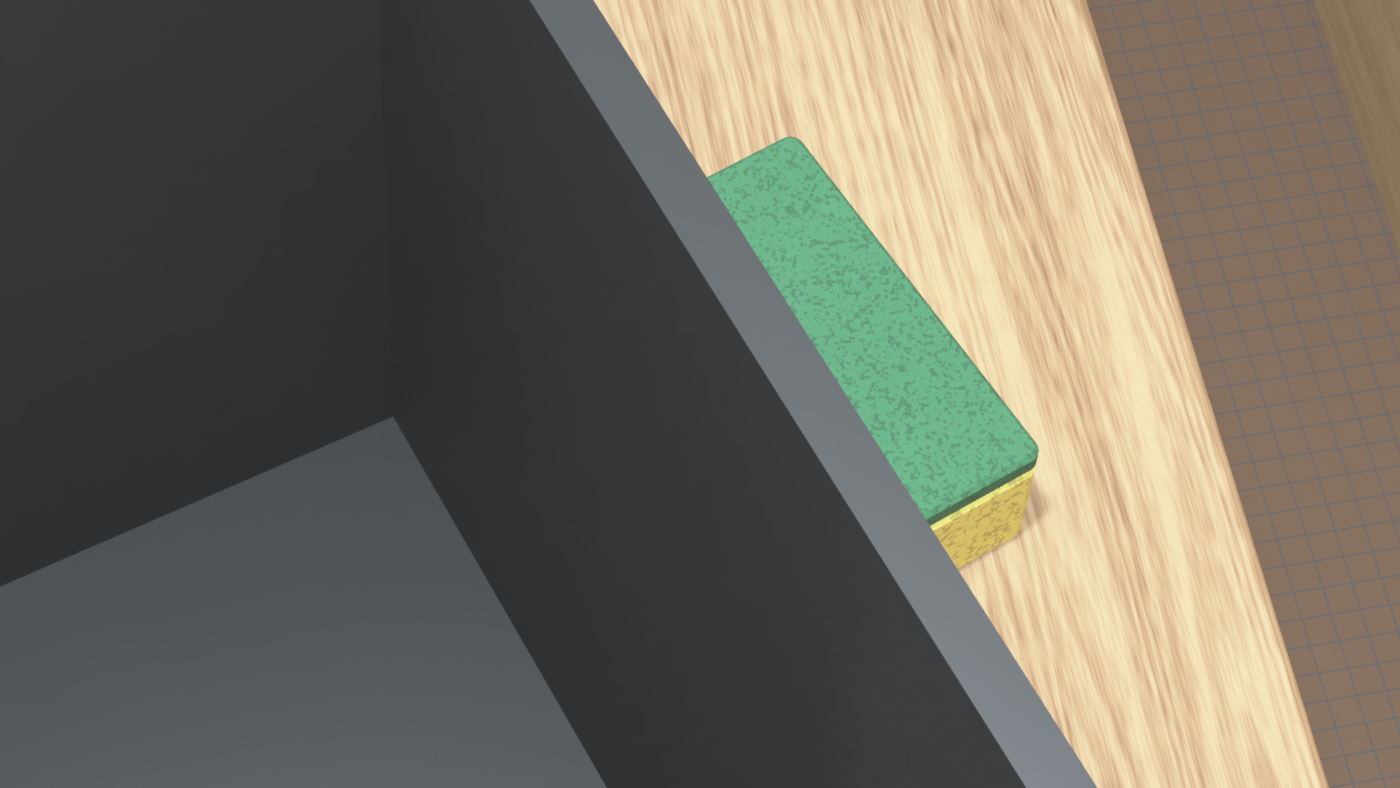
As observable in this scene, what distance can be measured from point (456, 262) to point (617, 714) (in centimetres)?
9.5

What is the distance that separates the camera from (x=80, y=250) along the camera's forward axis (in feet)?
2.444

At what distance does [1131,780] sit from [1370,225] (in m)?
0.973

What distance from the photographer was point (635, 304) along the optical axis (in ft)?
2.159

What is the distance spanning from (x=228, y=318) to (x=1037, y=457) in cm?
16.5

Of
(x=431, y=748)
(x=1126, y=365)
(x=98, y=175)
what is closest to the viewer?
(x=98, y=175)

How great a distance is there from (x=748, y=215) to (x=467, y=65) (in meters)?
0.163

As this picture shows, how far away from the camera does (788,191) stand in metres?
0.850

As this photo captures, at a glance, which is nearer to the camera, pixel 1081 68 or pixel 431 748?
pixel 431 748

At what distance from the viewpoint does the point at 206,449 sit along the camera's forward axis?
827mm

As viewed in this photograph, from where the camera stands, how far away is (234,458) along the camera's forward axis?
0.835 metres

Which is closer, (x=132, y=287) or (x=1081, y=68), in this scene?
(x=132, y=287)

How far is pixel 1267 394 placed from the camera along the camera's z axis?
1716 millimetres

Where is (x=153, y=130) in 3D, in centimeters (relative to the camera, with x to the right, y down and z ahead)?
(-9.7, -4.7, 72.6)

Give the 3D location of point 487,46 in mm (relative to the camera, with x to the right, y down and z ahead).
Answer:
(-35, -58, 676)

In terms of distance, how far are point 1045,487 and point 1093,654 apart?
0.040 metres

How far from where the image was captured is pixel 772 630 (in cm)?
66.2

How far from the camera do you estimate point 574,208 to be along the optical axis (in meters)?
0.668

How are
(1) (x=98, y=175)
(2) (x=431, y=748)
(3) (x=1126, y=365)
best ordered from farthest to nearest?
(3) (x=1126, y=365) → (2) (x=431, y=748) → (1) (x=98, y=175)

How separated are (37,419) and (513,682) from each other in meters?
0.112

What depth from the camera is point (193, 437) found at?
0.820m

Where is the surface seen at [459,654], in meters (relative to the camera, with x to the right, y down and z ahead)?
(-0.049, 0.053, 0.827)

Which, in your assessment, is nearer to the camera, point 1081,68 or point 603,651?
point 603,651
